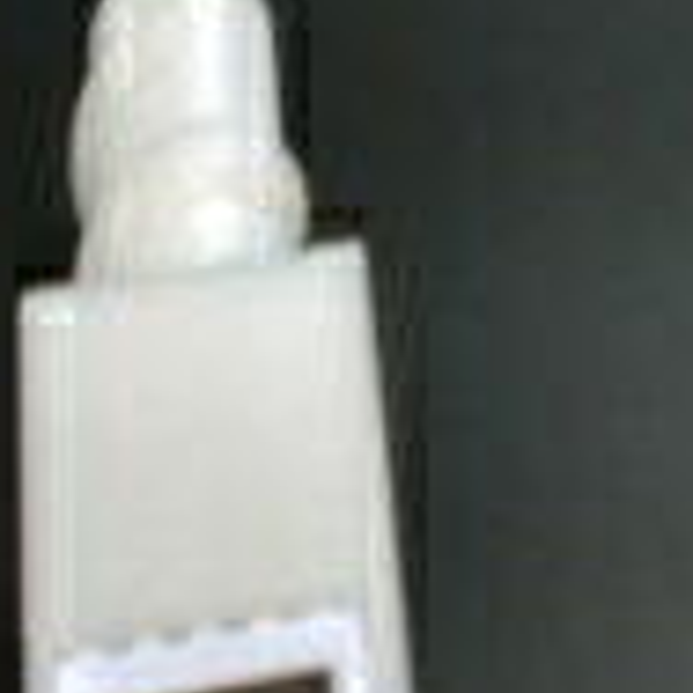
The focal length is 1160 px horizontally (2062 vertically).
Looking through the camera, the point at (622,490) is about 13 centimetres away.
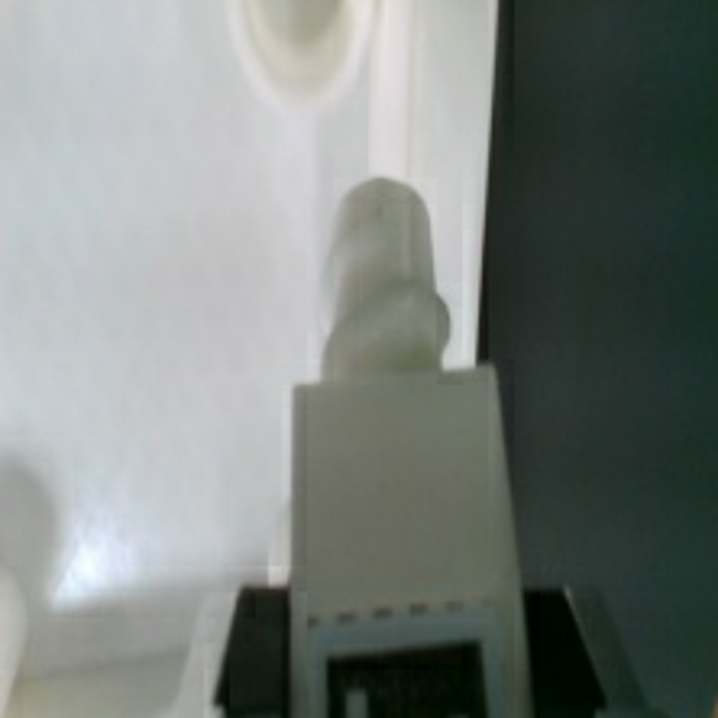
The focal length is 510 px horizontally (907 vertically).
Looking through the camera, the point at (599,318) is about 18 centimetres away.
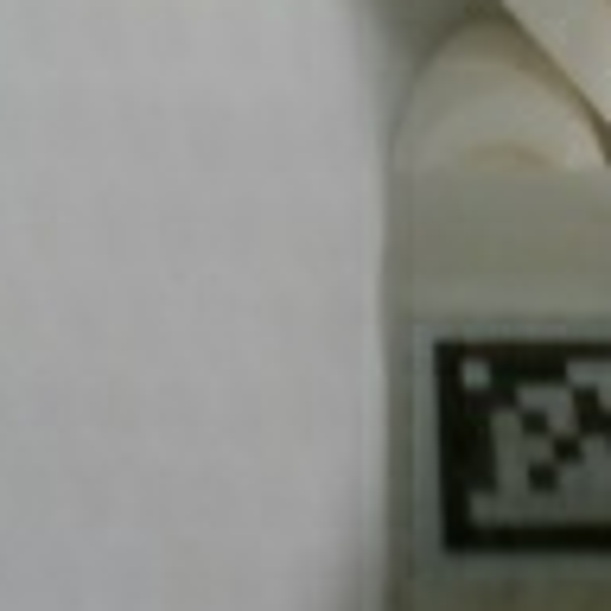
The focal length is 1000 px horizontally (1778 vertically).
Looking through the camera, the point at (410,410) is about 9 centimetres away.
